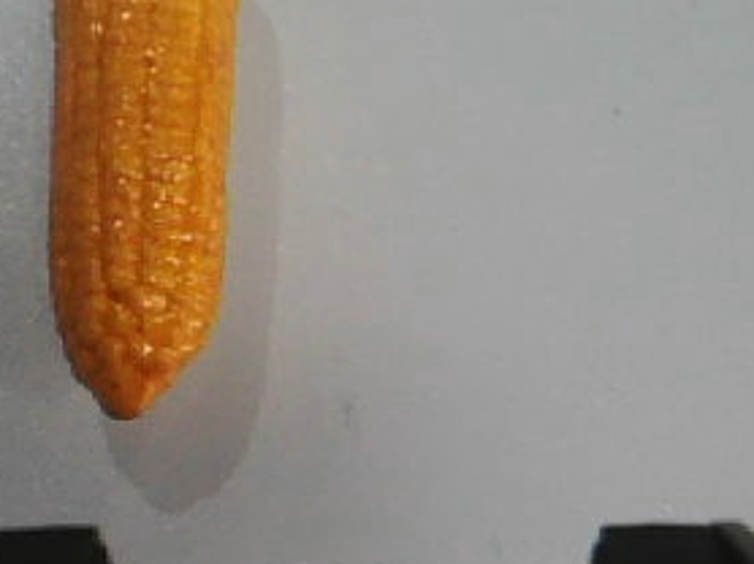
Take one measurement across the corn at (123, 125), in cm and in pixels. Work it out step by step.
Physical size ≈ 3.8 cm
Edge pixels: (56, 125), (230, 127)
Apparent size = sqrt((230 - 56)^2 + (127 - 125)^2) = 174 px
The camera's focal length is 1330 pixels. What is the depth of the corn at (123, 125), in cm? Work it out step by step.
Distance = focal length * physical size / apparent size = 1330 * 3.8 / 174 = 29.0 cm
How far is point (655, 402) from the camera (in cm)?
32.0
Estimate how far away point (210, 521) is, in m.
0.30
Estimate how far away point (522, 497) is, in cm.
31.0
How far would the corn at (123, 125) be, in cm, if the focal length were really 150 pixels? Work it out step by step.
Distance = focal length * physical size / apparent size = 150 * 3.8 / 174 = 3.3 cm
